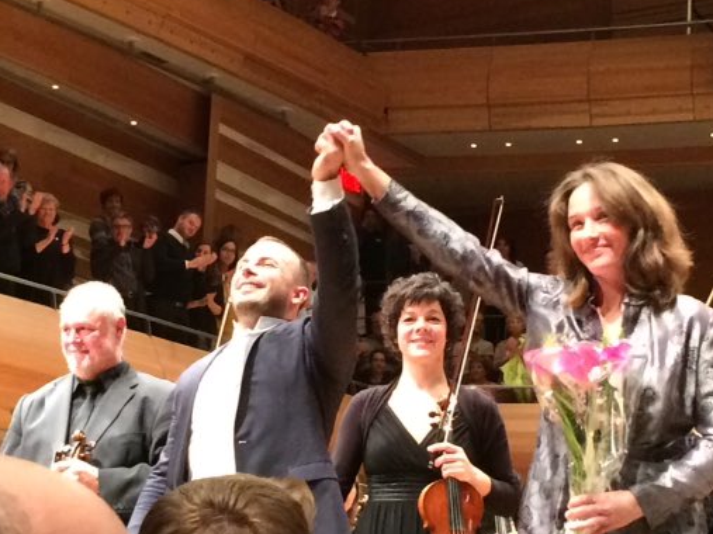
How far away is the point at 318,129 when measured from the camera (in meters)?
15.4

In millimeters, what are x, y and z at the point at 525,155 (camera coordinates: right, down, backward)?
(1759, -1165, -15947)

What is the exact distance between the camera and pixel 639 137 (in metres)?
15.3

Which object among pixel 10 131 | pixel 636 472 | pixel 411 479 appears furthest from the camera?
pixel 10 131

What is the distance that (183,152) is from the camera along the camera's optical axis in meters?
14.7

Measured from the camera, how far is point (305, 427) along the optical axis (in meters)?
3.40

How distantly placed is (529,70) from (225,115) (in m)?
3.04

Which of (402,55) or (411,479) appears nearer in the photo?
(411,479)

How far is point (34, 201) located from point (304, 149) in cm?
501

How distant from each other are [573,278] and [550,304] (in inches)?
2.8

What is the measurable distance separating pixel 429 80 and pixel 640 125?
7.06 feet

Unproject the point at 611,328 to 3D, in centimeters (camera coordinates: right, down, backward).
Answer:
(48, 12, -288)

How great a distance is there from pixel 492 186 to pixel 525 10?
2.04m

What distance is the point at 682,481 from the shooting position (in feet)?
8.92

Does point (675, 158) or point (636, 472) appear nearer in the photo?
point (636, 472)

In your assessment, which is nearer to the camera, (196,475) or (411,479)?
(196,475)

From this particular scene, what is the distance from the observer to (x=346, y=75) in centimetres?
1493

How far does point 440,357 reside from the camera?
4.35 metres

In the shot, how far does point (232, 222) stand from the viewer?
14.5 meters

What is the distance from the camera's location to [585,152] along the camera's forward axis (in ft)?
51.5

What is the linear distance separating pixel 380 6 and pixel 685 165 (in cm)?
411

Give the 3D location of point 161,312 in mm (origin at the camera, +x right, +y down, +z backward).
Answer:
(-1501, 352, -11840)

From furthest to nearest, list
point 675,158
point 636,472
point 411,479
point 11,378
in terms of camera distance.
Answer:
point 675,158
point 11,378
point 411,479
point 636,472
